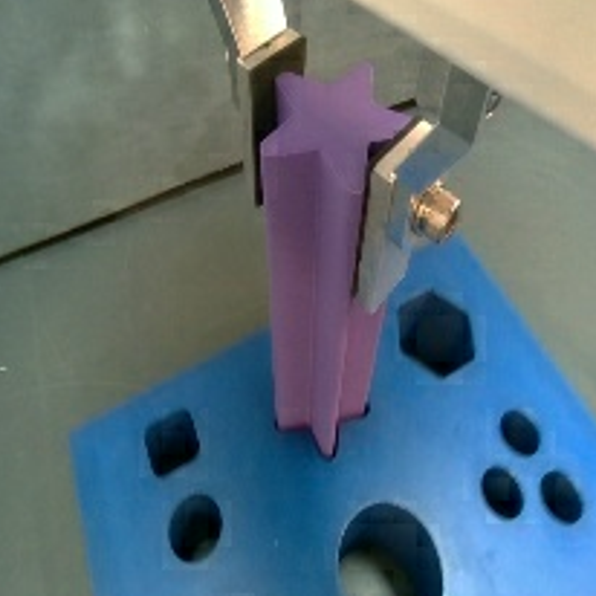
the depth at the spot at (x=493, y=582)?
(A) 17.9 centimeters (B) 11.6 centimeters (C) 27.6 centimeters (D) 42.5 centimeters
(A)

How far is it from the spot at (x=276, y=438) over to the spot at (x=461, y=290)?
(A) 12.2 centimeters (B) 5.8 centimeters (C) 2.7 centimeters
(A)

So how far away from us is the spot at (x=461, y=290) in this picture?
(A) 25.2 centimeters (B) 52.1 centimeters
(A)

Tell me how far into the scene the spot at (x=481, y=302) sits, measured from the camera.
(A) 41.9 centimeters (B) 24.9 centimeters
(B)

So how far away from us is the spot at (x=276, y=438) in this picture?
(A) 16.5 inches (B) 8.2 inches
(B)

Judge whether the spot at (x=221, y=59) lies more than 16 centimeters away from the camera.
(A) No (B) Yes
(B)

